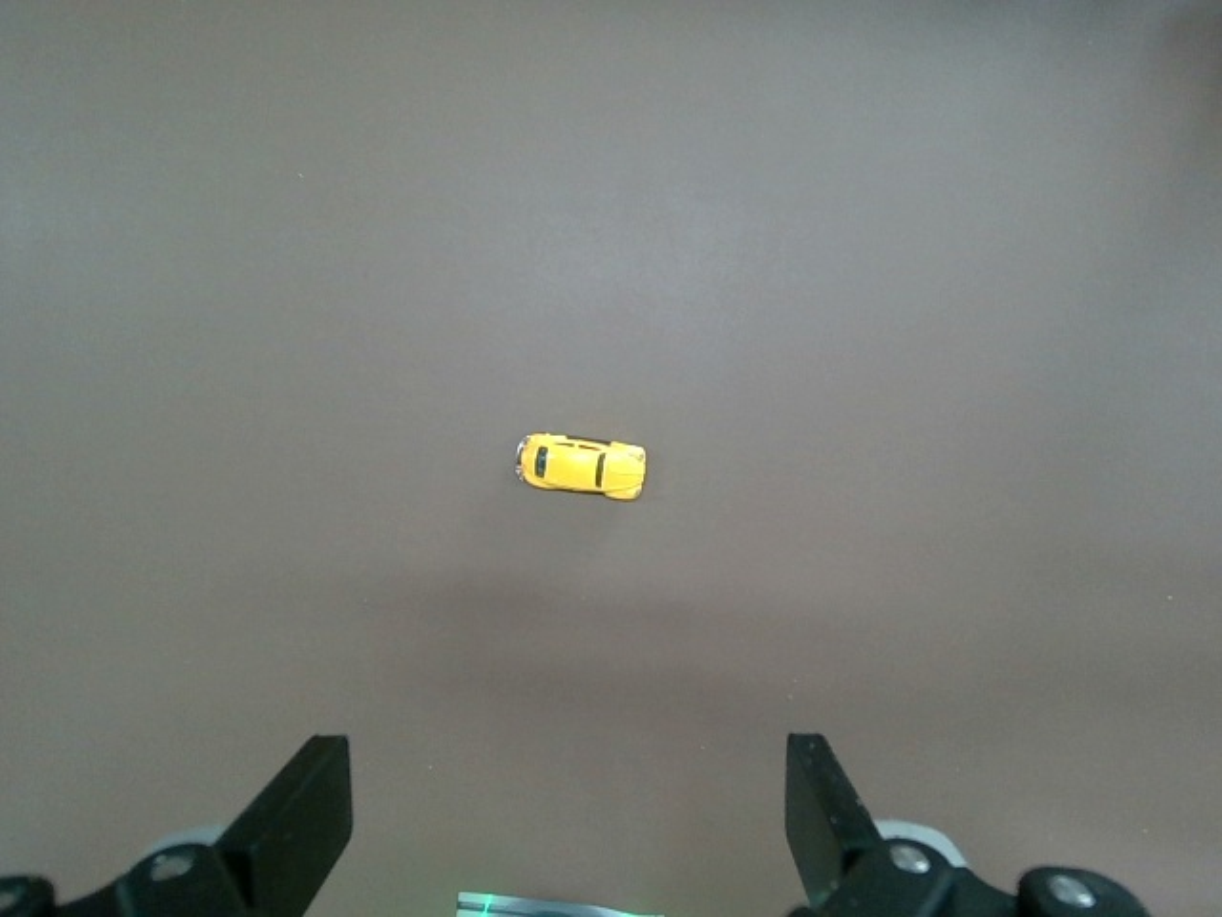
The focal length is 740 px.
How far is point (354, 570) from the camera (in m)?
0.66
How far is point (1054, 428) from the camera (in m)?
0.64
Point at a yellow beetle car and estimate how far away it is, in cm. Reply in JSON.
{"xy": [554, 459], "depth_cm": 61.2}
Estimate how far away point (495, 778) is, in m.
0.68
